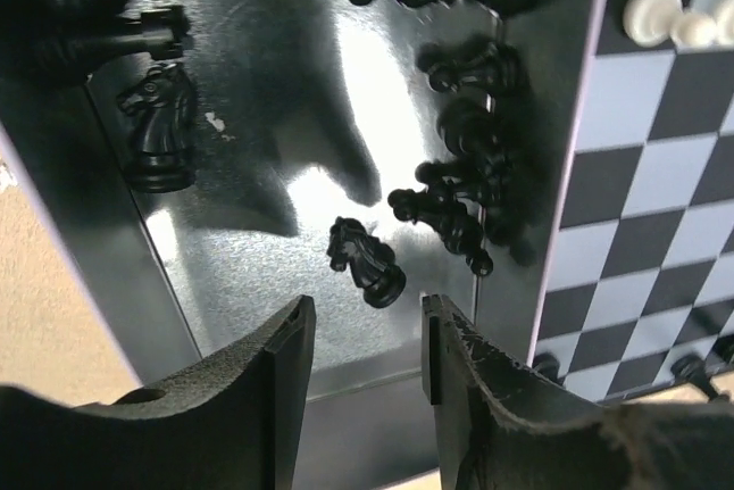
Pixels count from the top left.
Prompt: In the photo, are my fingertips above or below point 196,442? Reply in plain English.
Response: In the photo, the fingertips are above point 196,442.

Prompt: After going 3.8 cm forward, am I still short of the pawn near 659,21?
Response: Yes.

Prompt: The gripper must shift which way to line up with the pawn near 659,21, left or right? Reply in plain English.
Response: The answer is right.

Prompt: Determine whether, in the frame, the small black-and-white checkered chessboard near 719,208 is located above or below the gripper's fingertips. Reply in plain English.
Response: In the frame, the small black-and-white checkered chessboard near 719,208 is above the gripper's fingertips.

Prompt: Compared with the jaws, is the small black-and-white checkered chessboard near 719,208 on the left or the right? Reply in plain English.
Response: Confirmed: right.

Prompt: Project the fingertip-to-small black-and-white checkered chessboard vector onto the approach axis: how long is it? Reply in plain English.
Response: Approx. 5.8 cm.

